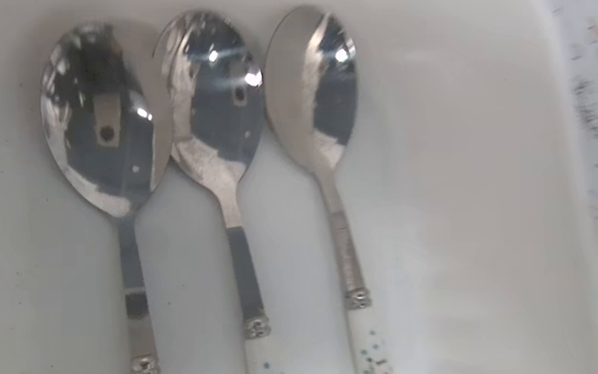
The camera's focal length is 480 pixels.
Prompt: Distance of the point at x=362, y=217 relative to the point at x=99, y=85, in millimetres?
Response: 100 millimetres

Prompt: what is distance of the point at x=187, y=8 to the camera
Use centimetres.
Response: 16.3 centimetres

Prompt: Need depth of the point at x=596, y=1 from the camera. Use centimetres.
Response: 26.4 centimetres

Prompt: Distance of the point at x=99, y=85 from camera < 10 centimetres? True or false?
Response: false

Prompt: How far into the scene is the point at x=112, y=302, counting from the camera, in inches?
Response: 5.6 inches

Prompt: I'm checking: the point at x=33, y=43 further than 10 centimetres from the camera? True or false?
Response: true

